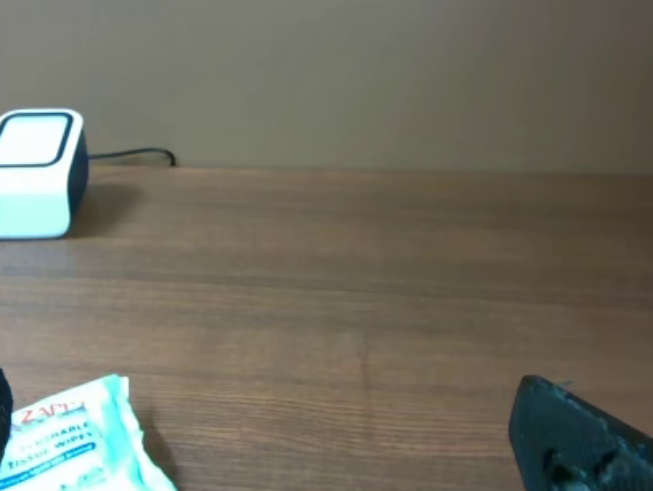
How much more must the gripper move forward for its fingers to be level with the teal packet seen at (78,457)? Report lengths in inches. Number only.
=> 4.0
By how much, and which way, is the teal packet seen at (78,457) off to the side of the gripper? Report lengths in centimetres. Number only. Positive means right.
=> -8.7
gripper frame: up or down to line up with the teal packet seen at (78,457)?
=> down
